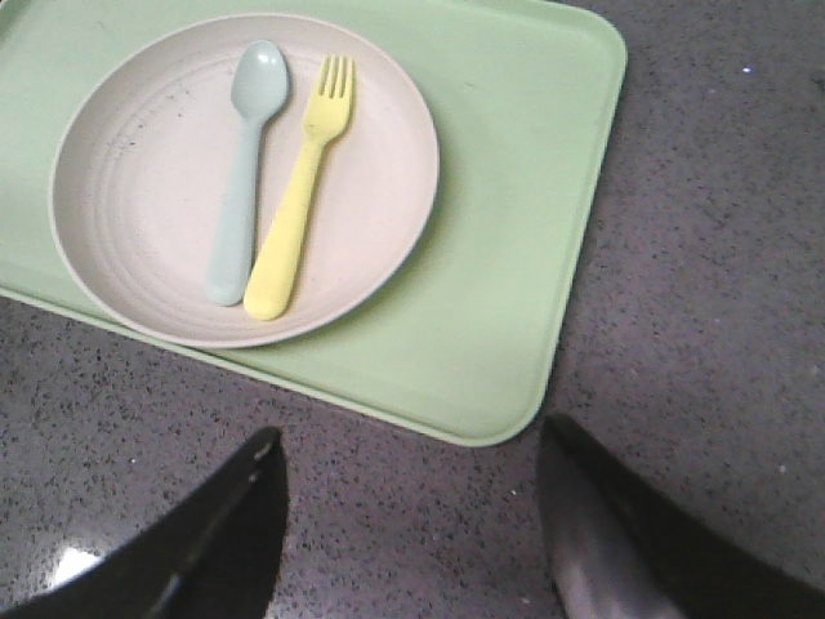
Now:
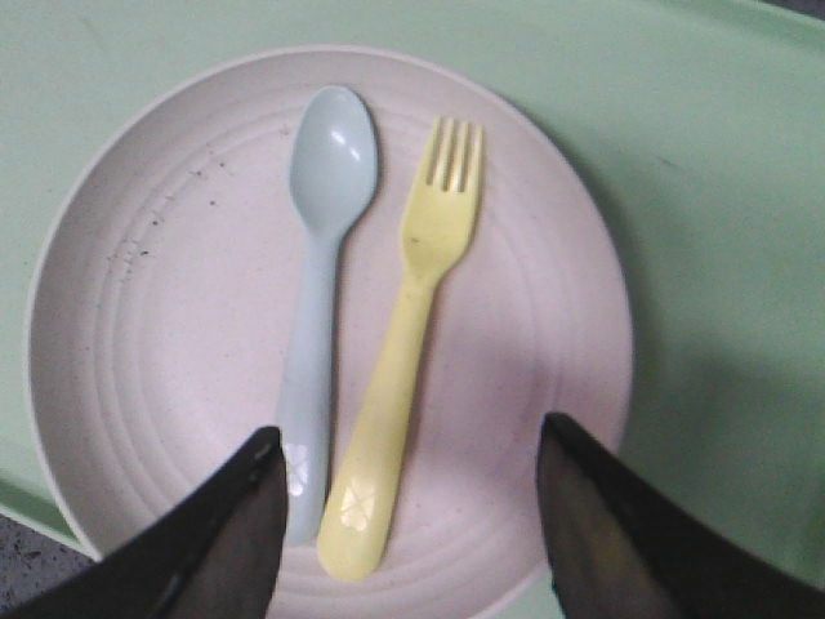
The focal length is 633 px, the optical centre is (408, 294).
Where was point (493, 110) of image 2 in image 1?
[355, 45]
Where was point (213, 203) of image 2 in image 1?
[180, 115]
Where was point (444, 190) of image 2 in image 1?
[330, 97]
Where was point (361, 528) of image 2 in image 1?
[273, 290]
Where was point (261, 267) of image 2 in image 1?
[210, 149]
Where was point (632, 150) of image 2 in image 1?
[448, 78]
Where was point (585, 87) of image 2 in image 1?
[418, 46]
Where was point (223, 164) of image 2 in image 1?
[188, 92]
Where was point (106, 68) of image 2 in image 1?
[113, 48]
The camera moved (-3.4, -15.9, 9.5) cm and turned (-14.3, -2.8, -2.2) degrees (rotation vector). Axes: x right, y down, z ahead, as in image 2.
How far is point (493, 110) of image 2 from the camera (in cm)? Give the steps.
Same point in image 1: (355, 45)
Lens distortion: small
With the camera's turn undone = (355, 45) rotated by (14.3, 2.8, 2.2) degrees = (395, -163)
Parallax in y = -163 − 110 = -273 px
Pixels from centre = -163 − 294 = -457 px
Depth = (focal length × move down − pixels from centre × move ahead) / parallax = (633 × (-15.9) − (-457) × 9.5) / (-273) = (-10064.7 − (-4341.5)) / (-273) = -5723.2 / (-273) = 21.0 cm
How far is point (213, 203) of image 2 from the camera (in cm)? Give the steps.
Same point in image 1: (180, 115)
Lens distortion: small
With the camera's turn undone = (180, 115) rotated by (14.3, 2.8, 2.2) degrees = (202, -77)
Parallax in y = -77 − 203 = -280 px
Pixels from centre = -77 − 294 = -371 px
Depth = (focal length × move down − pixels from centre × move ahead) / parallax = (633 × (-15.9) − (-371) × 9.5) / (-280) = (-10064.7 − (-3524.5)) / (-280) = -6540.2 / (-280) = 23.4 cm
